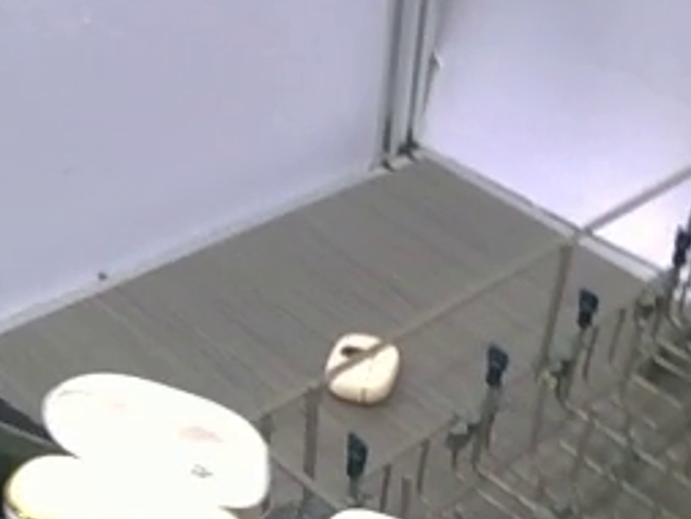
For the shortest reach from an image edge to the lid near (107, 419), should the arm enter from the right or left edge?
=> left
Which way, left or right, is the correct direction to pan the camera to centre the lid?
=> left
